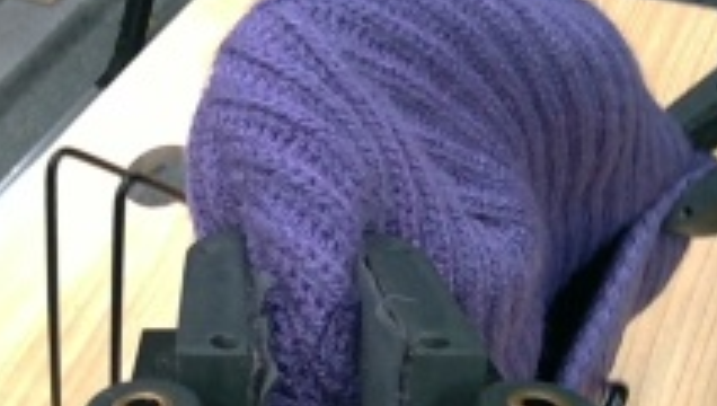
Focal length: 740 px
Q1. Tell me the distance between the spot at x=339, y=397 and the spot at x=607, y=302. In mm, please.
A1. They're about 127mm apart.

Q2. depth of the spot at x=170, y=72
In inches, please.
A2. It's 19.1in away.

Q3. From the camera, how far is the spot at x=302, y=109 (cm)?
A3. The camera is 10.6cm from the spot at x=302, y=109.

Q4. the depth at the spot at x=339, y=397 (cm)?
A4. Estimated at 9.3cm.

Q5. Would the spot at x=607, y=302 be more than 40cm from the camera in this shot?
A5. No

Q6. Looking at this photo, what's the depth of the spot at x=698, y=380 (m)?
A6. It's 0.338m away.

